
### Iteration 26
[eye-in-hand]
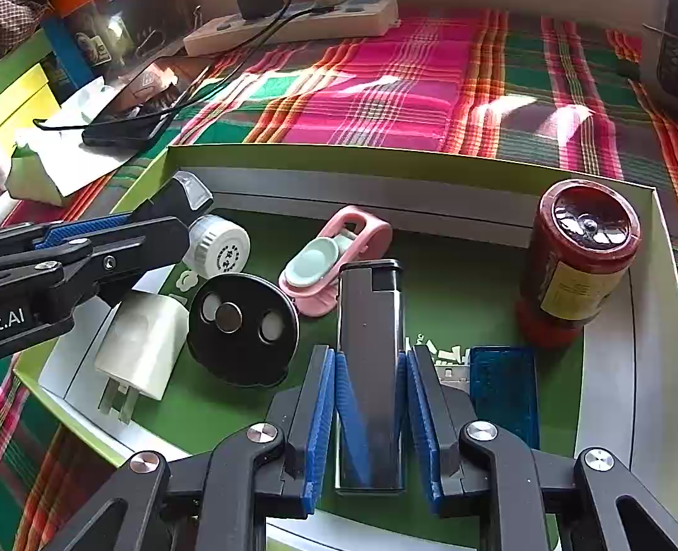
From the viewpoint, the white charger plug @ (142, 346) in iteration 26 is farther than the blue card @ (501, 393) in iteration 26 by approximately 2.9 centimetres.

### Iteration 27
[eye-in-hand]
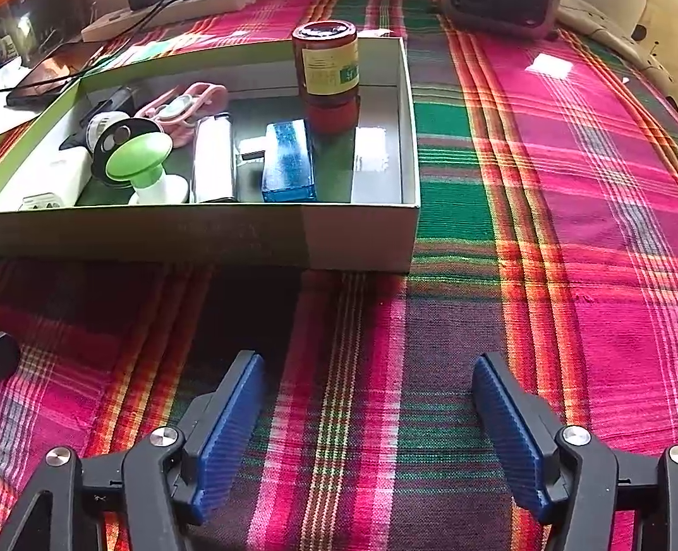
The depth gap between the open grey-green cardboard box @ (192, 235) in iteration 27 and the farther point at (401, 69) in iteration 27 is 5.7 centimetres.
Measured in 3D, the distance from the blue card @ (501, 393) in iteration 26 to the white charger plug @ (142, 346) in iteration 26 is 13.0 centimetres.
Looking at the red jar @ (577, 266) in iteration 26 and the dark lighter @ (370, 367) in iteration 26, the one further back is the dark lighter.
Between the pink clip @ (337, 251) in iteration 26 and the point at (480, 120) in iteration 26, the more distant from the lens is the point at (480, 120) in iteration 26.
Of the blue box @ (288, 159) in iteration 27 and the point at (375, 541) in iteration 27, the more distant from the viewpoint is the blue box @ (288, 159) in iteration 27.
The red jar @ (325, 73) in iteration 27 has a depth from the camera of 16.6 centimetres.
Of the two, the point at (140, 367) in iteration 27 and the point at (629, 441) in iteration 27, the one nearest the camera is the point at (629, 441) in iteration 27.
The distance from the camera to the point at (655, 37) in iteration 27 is 32.7 centimetres.
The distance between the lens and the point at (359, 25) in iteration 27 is 31.5 centimetres.
